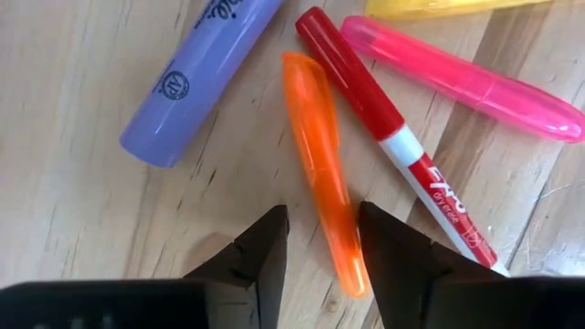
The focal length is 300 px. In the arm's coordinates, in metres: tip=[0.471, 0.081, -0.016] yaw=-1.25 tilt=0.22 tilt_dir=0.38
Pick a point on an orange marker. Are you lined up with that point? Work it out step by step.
Orange marker: at (322, 164)
Going straight down, the gripper lands at: (325, 214)
Gap right in the image: about -0.003 m
Gap up in the image: about 0.020 m
Image right, in the arm's axes = (cos(yaw), sin(yaw)) = (cos(-1.25), sin(-1.25)) = (0.315, -0.949)
Image up, in the arm's axes = (-sin(yaw), cos(yaw)) = (0.949, 0.315)
Move = gap right * image right + gap up * image up = -0.003 * (0.315, -0.949) + 0.020 * (0.949, 0.315) = (0.018, 0.009) m
Target = tip + move = (0.471, 0.081) + (0.018, 0.009) = (0.489, 0.090) m
Distance to move = sqrt(0.018^2 + 0.009^2) = 0.02012 m
Lined up (within 0.02 m)? 0.02012 >= 0.02, so no
